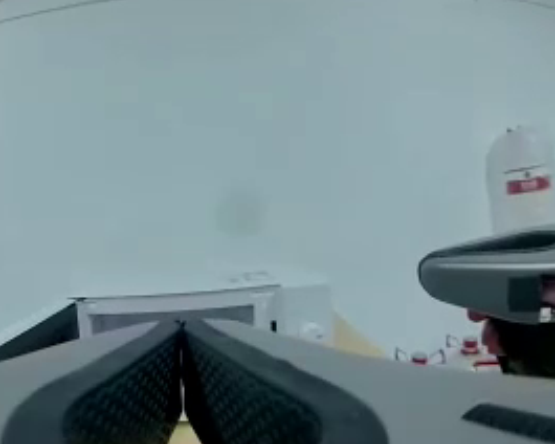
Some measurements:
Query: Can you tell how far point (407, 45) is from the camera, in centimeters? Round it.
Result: 138 centimeters
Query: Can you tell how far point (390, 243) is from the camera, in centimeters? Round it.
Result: 136 centimeters
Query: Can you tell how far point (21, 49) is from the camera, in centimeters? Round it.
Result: 94 centimeters
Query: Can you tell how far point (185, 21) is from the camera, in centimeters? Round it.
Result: 113 centimeters
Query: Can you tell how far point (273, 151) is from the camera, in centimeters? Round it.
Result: 123 centimeters
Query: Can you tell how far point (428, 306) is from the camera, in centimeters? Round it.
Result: 141 centimeters
